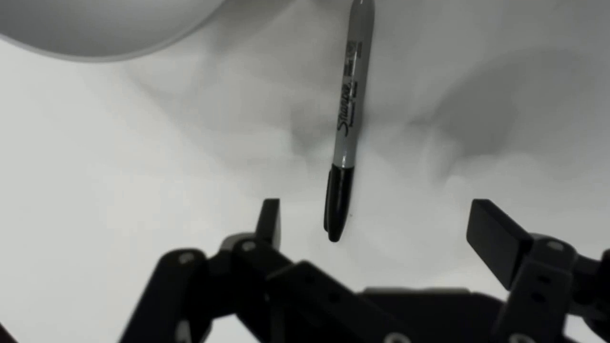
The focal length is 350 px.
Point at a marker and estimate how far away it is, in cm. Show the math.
Location: (350, 105)
Endpoints: (337, 118), (361, 122)
Apparent size = sqrt((361 - 337)**2 + (122 - 118)**2) = 24 px
Real size ~ 1.3 cm
Distance = focal length * real size / apparent size = 350 * 1.3 / 24 = 19.0 cm
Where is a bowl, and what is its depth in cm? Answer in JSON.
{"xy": [104, 48], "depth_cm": 14.5}
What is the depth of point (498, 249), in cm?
13.4
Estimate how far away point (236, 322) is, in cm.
27.1
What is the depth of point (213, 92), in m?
0.203
